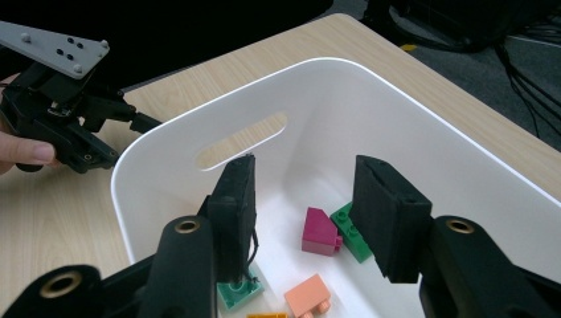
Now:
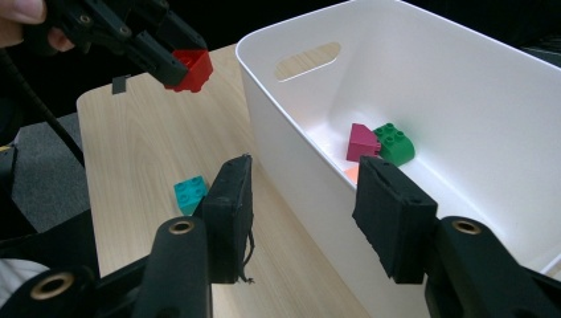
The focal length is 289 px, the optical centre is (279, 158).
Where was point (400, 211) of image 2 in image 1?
on the gripper
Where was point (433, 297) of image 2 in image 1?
on the gripper
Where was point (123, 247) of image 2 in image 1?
out of view
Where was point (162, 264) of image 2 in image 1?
on the gripper
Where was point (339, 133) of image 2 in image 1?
[296, 208]
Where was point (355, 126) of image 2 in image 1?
[310, 212]
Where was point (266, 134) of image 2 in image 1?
hidden
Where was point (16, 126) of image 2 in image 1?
out of view
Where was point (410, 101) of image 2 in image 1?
hidden
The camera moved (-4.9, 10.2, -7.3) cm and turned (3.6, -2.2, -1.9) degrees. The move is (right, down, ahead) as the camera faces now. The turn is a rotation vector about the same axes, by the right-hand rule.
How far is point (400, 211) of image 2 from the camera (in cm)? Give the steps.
Match in image 1: it moves with the camera, so can't triangulate
Depth by eye ≈ 7.2 cm
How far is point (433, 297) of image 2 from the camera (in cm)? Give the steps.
Match in image 1: it moves with the camera, so can't triangulate
Depth by eye ≈ 6.7 cm
